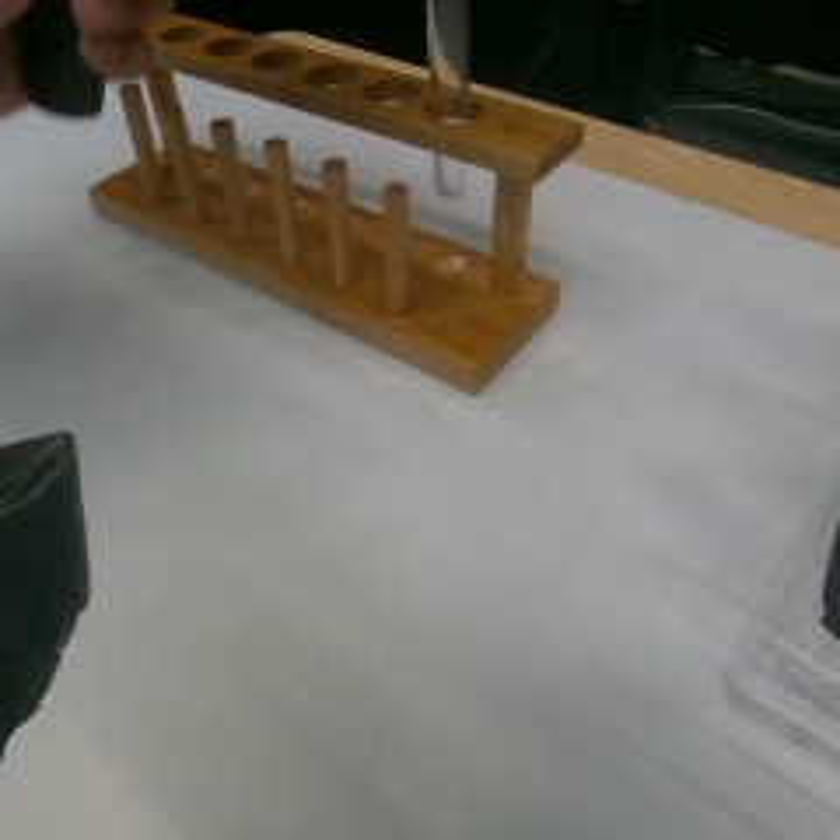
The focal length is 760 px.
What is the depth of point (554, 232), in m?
0.376
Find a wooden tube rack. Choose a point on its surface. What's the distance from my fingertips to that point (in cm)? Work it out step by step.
Where the fingertips would meet: pixel (436, 478), depth: about 11.2 cm
Wooden tube rack: pixel (446, 306), depth: about 31.6 cm
Ahead = object depth - fingertip depth = 31.6 - 11.2 = 20.4 cm
Right of the fingertips: about 2.1 cm
Down from the fingertips: about -5.6 cm
Total distance = sqrt(ahead^2 + right^2 + down^2) = sqrt(20.4^2 + 2.1^2 + (-5.6)^2) = 21.3 cm
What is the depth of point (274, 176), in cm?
30.6
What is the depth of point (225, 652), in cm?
22.8
